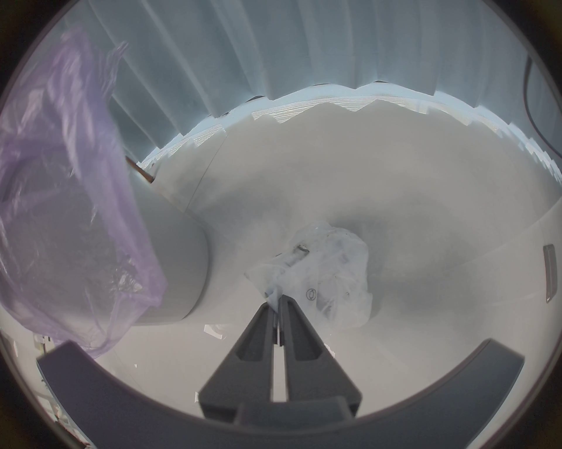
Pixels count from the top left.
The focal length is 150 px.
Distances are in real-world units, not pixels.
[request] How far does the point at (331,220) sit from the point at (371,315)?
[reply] ~119 millimeters
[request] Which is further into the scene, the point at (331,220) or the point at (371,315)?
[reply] I think the point at (331,220).
